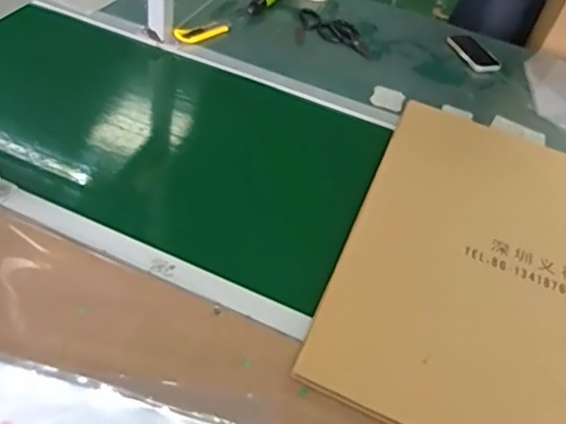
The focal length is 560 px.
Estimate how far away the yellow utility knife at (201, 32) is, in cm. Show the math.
Edges: (173, 36), (230, 29)
Real size parallel to the image plane: about 13.5 cm
Size in the image = sqrt((230 - 173)^2 + (36 - 29)^2) = 57 px
Distance from the camera = focal length * real size / size in the image = 560 * 13.5 / 57 = 132.6 cm
